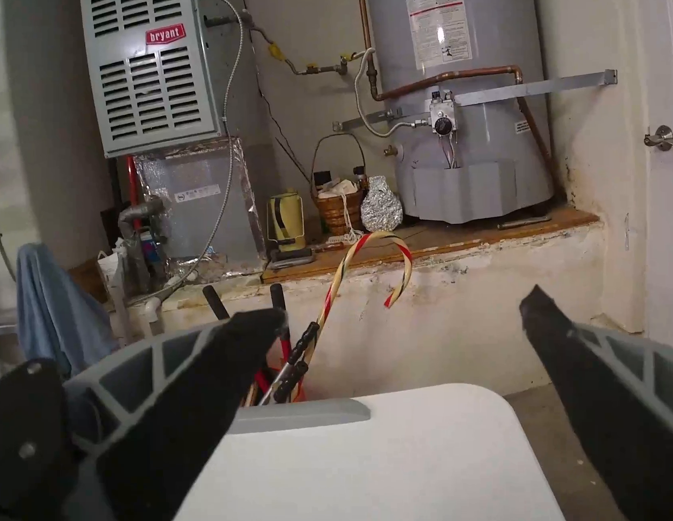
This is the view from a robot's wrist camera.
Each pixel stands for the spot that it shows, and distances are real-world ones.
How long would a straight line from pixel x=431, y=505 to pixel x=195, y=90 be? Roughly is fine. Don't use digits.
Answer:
one hundred fourteen centimetres
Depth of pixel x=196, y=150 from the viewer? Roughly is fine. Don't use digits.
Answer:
one hundred twenty-eight centimetres
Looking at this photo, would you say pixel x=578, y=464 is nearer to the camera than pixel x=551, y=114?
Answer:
yes
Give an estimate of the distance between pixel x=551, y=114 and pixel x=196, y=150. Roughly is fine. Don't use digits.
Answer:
one hundred twenty-nine centimetres
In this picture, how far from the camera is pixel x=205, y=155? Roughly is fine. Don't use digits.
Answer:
one hundred twenty-eight centimetres
